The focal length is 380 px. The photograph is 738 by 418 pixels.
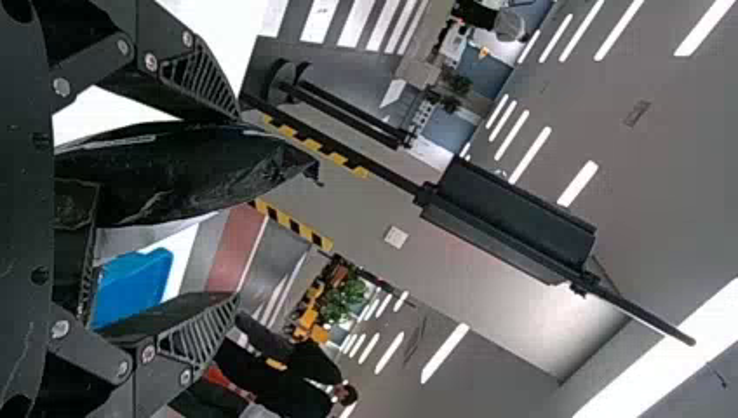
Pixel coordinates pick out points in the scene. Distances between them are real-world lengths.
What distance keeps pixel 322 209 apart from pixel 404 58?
14.124 feet

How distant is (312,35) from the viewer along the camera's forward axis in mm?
2447

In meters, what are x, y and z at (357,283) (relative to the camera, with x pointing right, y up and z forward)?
(-0.277, -1.724, 8.536)

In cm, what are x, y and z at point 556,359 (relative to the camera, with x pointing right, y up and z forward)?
(120.8, -99.3, 243.0)

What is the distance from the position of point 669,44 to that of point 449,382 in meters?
4.13

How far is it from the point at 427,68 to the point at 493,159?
272.4 centimetres

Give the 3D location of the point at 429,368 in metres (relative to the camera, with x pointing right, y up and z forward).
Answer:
(0.790, -2.164, 5.028)

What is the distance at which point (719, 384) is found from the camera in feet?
5.30

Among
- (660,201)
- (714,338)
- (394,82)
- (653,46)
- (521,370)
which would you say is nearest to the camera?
(714,338)

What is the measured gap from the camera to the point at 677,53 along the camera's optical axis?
3.36 meters

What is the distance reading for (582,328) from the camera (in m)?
2.34

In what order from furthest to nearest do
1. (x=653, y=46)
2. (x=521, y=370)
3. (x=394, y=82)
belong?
(x=394, y=82)
(x=653, y=46)
(x=521, y=370)

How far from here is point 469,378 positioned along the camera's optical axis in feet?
12.68

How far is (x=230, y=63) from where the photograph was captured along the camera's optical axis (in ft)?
1.53

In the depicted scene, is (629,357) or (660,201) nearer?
(629,357)

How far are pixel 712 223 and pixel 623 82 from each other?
8.676 ft

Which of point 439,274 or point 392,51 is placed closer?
point 439,274

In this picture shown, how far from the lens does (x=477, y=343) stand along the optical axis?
4.12 metres

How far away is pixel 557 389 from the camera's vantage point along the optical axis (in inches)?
100.64

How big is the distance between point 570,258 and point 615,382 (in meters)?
1.10

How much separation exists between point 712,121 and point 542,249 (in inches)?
79.11

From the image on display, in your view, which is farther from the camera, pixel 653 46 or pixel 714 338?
pixel 653 46

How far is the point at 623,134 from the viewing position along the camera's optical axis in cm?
357.5
